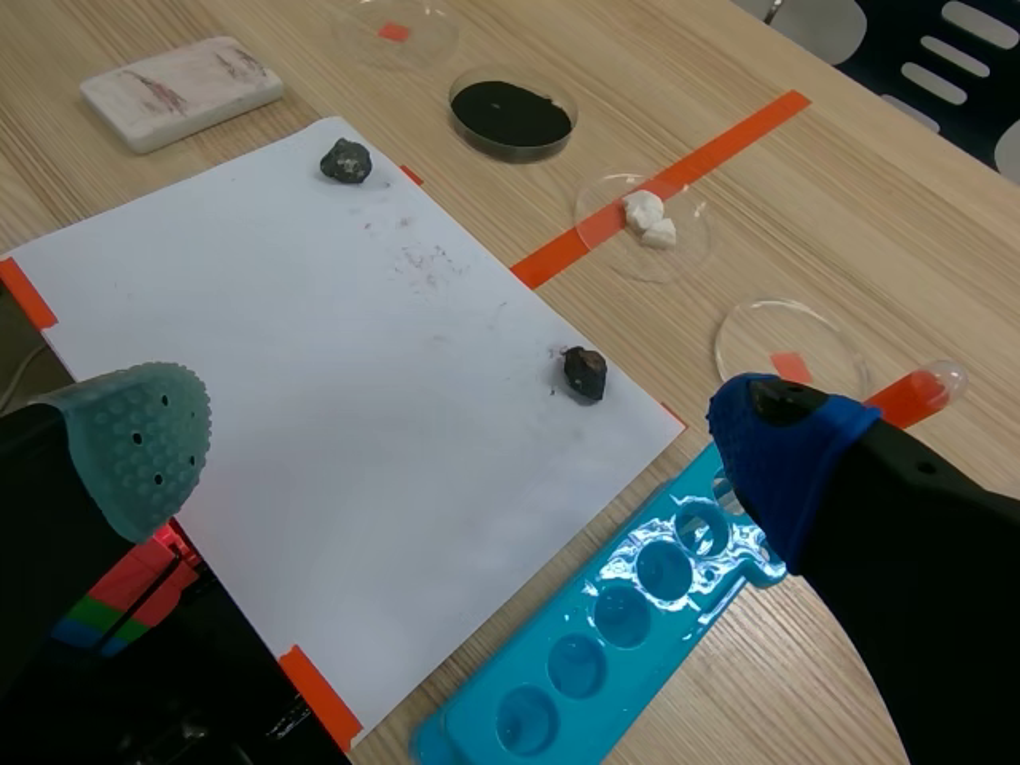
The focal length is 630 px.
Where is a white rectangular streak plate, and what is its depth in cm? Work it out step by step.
Pixel: (180, 93)
Endpoints: (104, 120), (260, 63)
Span in the image = sqrt((260 - 104)**2 + (120 - 63)**2) = 166 px
Real span ~ 9.9 cm
Distance = focal length * real span / span in the image = 630 * 9.9 / 166 = 37.6 cm
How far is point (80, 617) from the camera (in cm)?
23.4
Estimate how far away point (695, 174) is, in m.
0.433
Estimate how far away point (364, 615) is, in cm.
26.0
